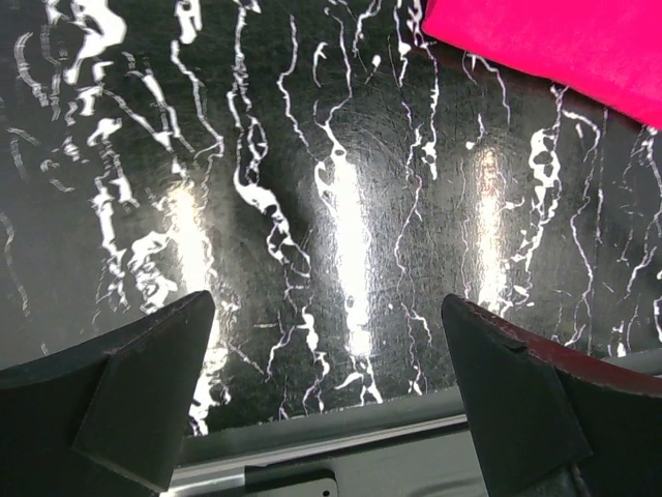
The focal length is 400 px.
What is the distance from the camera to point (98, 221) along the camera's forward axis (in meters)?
0.263

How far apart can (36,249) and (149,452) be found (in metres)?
0.223

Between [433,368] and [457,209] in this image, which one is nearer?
[457,209]

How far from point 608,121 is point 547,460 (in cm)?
32.1

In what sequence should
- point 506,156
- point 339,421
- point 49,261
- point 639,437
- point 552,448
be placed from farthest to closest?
point 339,421 > point 506,156 > point 49,261 > point 552,448 > point 639,437

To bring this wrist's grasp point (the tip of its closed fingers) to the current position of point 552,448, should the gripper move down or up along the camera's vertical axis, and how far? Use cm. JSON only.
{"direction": "down", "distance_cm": 1.8}

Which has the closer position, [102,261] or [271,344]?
[102,261]

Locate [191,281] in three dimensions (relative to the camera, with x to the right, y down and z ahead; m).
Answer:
(-0.098, 0.020, 0.281)

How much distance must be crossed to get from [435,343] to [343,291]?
0.090 m

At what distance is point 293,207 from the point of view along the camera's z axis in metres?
0.282

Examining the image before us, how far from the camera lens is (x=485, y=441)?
11.0cm

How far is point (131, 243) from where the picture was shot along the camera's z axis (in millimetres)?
269

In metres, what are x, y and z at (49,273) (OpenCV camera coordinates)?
(-0.188, 0.014, 0.264)

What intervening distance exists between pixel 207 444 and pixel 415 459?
173 mm

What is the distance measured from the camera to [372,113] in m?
0.278

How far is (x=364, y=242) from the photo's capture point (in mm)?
297

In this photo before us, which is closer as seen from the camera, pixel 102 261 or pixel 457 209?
pixel 102 261

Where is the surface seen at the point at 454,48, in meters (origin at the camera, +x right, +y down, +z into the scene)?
(0.085, -0.142, 0.278)

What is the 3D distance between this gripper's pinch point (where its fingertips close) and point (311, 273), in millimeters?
146

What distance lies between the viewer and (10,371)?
7.7cm

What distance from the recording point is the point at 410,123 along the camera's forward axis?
28.4 cm

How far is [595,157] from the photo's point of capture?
313 mm

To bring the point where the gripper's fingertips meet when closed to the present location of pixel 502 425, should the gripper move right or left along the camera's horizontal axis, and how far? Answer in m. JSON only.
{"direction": "right", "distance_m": 0.044}

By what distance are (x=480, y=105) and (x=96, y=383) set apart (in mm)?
292

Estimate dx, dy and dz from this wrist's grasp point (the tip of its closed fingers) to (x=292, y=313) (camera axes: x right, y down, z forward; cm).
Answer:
(-2.8, 2.6, 14.9)

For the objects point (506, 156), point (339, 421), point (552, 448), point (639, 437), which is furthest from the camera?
point (339, 421)

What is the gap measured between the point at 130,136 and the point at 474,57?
0.783 ft
